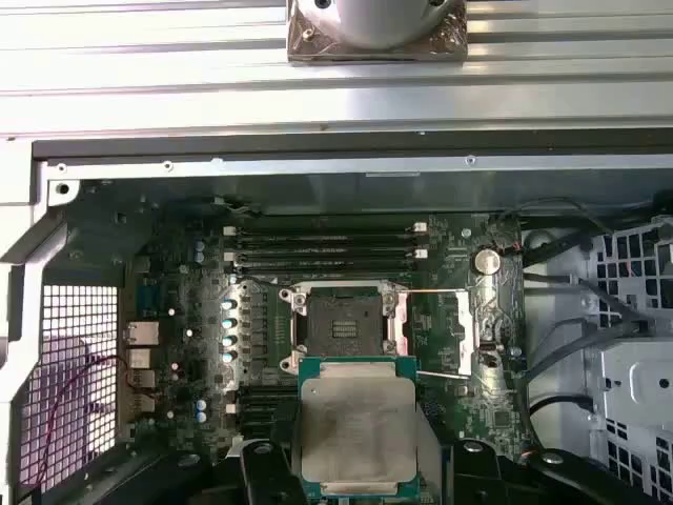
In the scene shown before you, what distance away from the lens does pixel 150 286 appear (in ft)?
1.083

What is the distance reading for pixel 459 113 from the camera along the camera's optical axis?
367 mm

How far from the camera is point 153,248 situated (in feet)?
1.097

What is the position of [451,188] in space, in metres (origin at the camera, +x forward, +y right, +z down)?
(0.263, 0.074, -0.043)

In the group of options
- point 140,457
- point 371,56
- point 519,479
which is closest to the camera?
point 519,479

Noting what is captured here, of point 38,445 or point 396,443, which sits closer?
point 396,443

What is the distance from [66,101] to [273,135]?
0.291 meters

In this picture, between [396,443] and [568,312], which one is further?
[568,312]

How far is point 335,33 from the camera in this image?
0.355 m

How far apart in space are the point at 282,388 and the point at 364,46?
0.294 meters

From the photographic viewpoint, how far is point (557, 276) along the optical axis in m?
0.345

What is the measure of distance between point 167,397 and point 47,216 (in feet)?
0.599

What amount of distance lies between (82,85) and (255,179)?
24.5cm

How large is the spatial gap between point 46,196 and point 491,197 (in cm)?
26.0

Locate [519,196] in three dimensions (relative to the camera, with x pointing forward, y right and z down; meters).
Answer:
(0.284, 0.127, -0.042)

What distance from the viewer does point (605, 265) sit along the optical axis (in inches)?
12.80

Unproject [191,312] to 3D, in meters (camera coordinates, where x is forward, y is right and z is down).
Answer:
(0.333, -0.113, 0.045)

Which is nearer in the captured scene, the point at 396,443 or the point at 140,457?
the point at 396,443

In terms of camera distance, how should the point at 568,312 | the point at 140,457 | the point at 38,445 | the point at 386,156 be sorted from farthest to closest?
the point at 568,312
the point at 140,457
the point at 38,445
the point at 386,156

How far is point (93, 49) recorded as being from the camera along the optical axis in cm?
37.5

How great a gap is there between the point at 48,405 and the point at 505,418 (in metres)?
0.308

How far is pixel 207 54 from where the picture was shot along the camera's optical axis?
0.374m

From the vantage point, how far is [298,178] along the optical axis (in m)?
0.242
